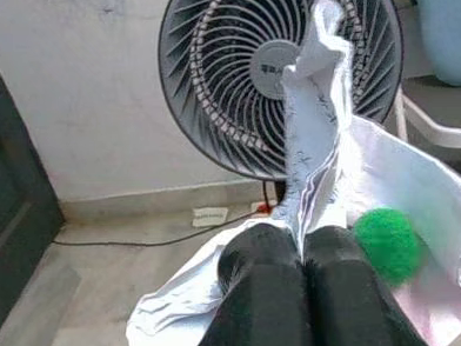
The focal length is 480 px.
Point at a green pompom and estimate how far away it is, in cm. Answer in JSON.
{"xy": [385, 234], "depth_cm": 11.4}
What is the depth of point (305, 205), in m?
0.110
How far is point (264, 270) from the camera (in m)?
0.075
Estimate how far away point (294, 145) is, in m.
0.129
